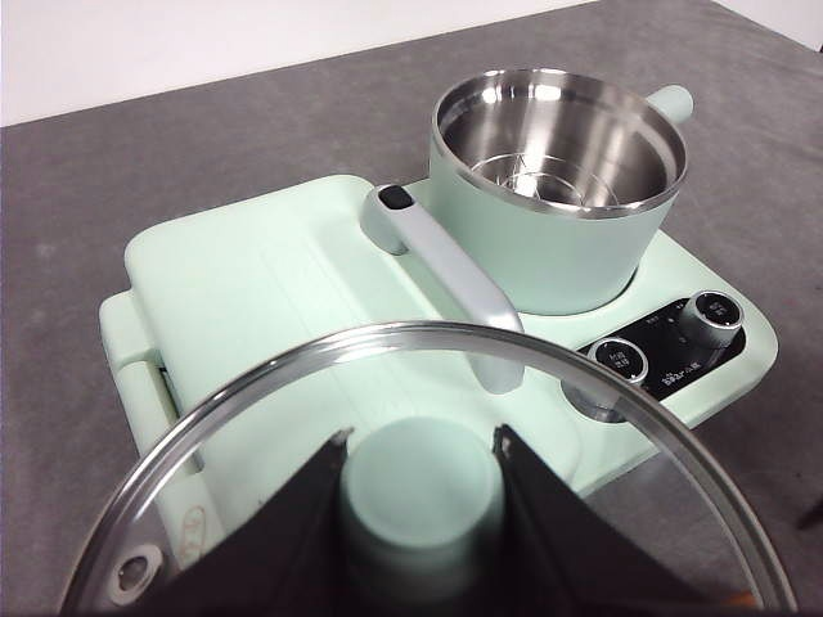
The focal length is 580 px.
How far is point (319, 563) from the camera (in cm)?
9.4
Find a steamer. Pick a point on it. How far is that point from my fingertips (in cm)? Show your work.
Where the fingertips would meet: at (425, 449), depth ~ 12.3 cm
Steamer: at (516, 259), depth ~ 34.3 cm
Ahead = object depth - fingertip depth = 34.3 - 12.3 = 22.0 cm
Right of the fingertips ~ 5.5 cm
Down from the fingertips ~ -5.9 cm
Total distance = sqrt(ahead**2 + right**2 + down**2) = sqrt(22.0**2 + 5.5**2 + (-5.9)**2) = 23.4 cm
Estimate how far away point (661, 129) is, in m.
0.382
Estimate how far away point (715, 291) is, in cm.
37.4
